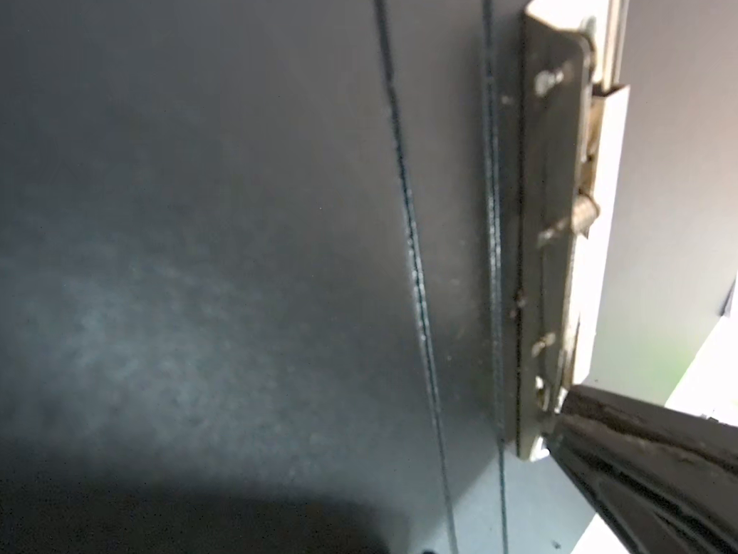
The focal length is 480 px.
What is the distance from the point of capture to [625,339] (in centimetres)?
15.4

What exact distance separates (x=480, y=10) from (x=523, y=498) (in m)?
0.117

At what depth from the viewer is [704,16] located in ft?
0.381

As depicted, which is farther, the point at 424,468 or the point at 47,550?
the point at 424,468

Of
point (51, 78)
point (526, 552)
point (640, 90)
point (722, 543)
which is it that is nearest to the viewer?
point (51, 78)

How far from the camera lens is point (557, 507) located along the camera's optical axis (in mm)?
159

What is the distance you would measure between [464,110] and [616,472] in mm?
81

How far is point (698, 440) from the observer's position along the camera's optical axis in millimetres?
89

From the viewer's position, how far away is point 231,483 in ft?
0.189

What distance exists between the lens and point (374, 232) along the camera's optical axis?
0.062 m

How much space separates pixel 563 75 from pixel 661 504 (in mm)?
82

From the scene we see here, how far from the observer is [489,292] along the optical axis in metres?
0.085

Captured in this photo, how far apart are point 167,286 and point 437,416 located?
0.055m

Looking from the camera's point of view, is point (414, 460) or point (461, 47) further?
point (414, 460)

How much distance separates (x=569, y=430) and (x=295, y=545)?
0.065 m

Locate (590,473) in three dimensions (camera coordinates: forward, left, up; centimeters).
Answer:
(10.4, -5.1, -4.3)

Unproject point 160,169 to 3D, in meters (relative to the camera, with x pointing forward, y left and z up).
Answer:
(0.043, 0.018, 0.008)

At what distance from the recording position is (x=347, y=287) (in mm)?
62

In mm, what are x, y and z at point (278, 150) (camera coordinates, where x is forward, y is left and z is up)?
(50, 9, 12)

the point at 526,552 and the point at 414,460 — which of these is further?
the point at 526,552

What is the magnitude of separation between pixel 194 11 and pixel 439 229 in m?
0.040

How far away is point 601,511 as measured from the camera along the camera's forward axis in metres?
0.108

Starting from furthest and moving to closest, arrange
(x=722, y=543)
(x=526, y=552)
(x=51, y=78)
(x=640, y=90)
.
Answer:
(x=526, y=552) > (x=640, y=90) > (x=722, y=543) > (x=51, y=78)
